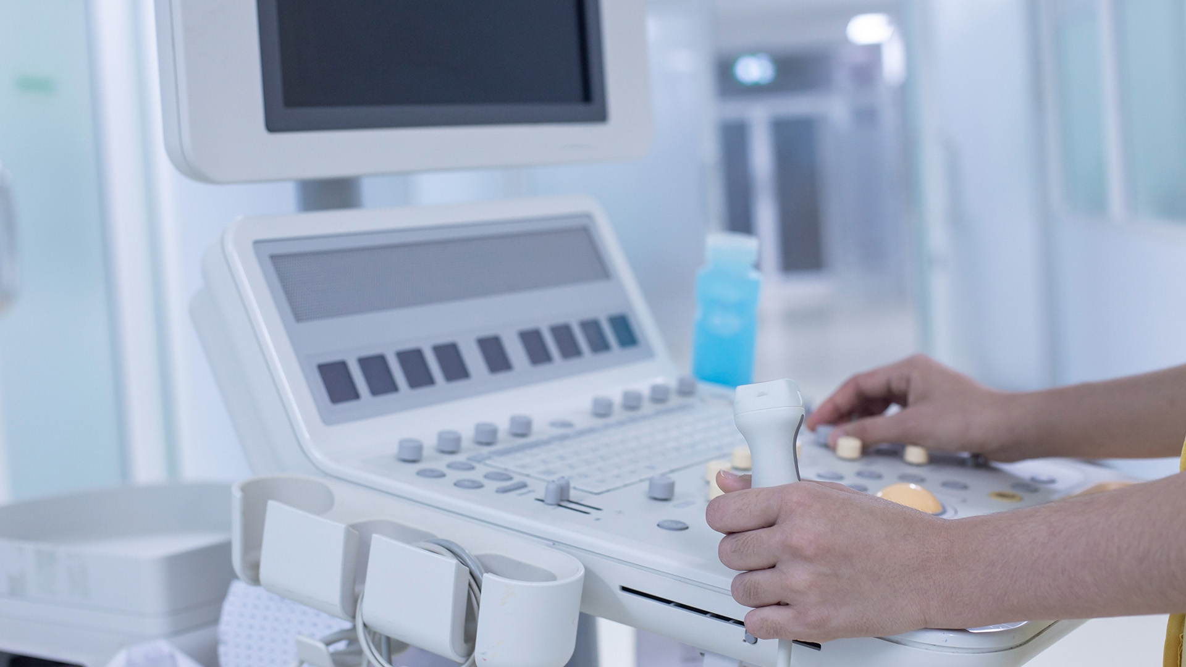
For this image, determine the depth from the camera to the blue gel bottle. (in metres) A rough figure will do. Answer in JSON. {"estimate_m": 1.5}
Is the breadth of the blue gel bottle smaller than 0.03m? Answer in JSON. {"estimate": false}
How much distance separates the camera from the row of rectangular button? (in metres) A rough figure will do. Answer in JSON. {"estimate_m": 1.3}
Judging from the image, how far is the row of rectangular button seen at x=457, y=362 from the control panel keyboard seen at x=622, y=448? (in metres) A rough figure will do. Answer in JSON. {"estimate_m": 0.2}
